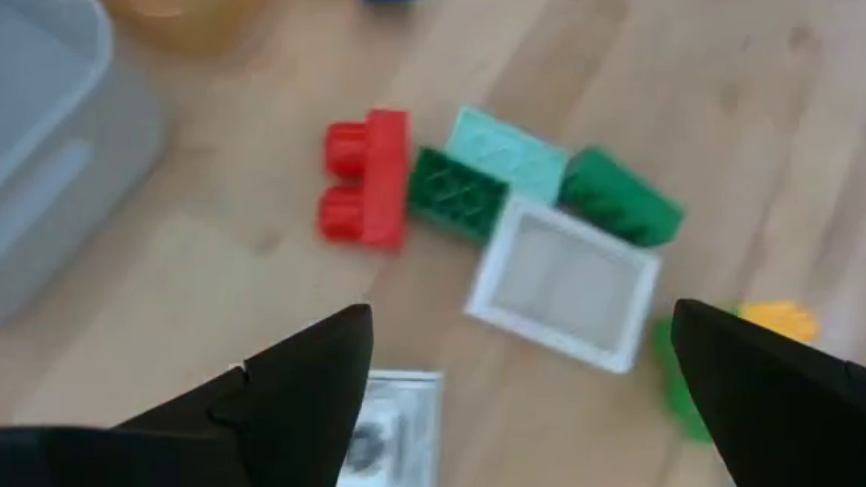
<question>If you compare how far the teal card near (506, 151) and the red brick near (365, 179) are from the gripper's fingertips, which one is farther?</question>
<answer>teal card</answer>
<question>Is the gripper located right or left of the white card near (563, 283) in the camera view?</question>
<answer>left</answer>
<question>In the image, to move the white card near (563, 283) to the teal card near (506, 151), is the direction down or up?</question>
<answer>up</answer>
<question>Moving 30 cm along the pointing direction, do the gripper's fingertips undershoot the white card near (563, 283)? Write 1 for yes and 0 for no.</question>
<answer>0</answer>
